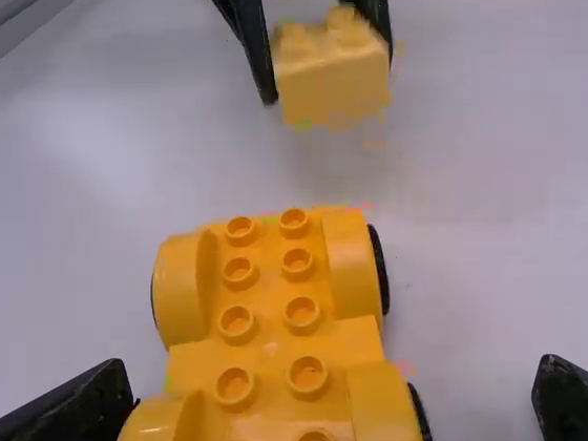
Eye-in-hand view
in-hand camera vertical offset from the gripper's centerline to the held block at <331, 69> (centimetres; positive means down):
-6.2
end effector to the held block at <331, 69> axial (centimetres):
5.6
